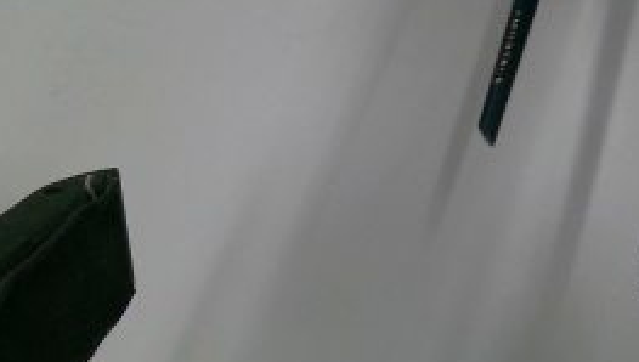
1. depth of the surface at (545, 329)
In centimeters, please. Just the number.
14.9
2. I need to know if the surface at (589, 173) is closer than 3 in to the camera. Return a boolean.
False
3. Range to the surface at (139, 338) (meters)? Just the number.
0.193
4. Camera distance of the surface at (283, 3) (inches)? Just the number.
9.4
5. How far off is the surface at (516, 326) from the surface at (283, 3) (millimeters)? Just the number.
168
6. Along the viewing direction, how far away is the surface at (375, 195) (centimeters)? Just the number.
18.5
